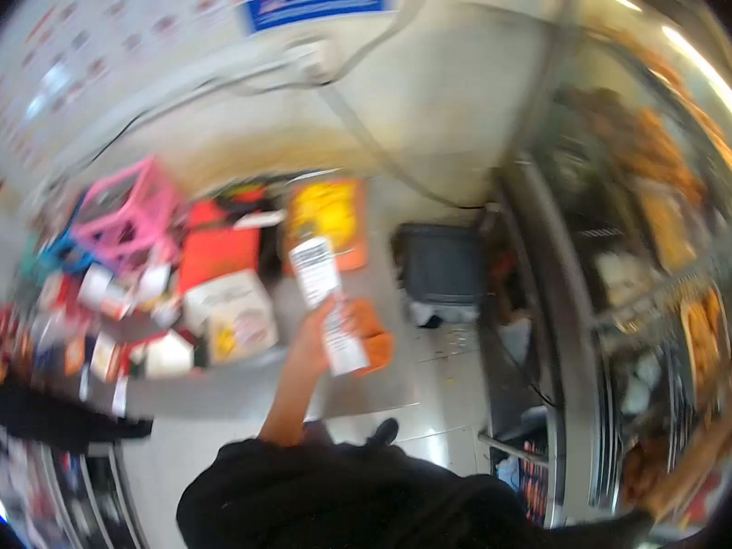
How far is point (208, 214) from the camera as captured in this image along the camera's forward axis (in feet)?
2.360

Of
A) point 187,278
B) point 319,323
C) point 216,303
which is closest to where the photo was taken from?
point 319,323

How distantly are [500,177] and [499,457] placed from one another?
3.814 feet

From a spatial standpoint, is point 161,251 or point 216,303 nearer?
point 216,303

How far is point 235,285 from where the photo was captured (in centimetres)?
58.9

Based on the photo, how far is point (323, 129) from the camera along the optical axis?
70.2 cm

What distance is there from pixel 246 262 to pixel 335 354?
0.437 meters

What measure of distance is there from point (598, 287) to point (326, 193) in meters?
0.769

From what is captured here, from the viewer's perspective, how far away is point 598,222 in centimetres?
48.3

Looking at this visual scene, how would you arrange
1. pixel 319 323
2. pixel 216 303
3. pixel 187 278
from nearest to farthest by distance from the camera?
1. pixel 319 323
2. pixel 216 303
3. pixel 187 278

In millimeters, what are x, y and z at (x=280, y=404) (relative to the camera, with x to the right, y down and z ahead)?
(-117, 179, 344)

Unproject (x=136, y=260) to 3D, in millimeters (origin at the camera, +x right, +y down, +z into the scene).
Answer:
(-739, -41, 682)

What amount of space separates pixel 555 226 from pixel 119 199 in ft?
3.820

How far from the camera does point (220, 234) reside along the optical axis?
69.9cm

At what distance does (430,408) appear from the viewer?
1.325 m

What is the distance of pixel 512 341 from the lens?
1133 mm

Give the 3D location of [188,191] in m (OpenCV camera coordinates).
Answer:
(-0.544, -0.255, 0.712)

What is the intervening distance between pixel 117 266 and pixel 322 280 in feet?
2.707

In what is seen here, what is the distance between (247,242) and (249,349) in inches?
11.01

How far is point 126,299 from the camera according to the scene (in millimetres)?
655

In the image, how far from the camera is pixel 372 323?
2.153 ft

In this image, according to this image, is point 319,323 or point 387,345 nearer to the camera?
point 319,323

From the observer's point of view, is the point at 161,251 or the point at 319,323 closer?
the point at 319,323
